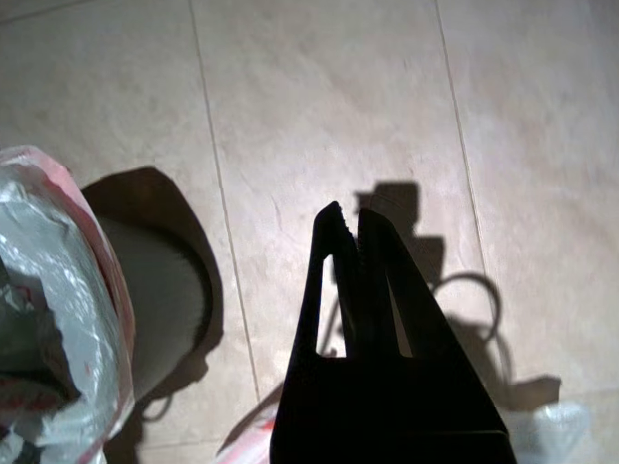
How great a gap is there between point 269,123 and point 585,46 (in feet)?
1.261

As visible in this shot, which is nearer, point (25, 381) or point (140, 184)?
point (25, 381)

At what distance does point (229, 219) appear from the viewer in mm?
568

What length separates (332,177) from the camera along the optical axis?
54.8 cm

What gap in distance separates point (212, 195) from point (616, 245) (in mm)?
489

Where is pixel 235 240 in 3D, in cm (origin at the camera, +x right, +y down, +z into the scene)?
(-9.4, 1.1, 56.7)

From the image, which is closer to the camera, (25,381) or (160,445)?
(25,381)

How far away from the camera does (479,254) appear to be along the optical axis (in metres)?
0.520

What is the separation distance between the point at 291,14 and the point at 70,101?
31.7cm

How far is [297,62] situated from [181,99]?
0.517 feet

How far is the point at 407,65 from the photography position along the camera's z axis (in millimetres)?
535

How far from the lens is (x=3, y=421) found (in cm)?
34.7

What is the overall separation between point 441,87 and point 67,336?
0.466 m

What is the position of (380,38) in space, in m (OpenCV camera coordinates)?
(0.088, -0.237, 0.540)

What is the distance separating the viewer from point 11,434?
13.60 inches

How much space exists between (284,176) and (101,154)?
0.824 ft

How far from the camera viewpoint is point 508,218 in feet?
1.689

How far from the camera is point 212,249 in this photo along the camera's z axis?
1.877ft

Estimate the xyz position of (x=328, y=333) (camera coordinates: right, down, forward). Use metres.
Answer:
(0.025, 0.130, 0.564)

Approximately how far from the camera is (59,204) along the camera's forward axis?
1.063 feet
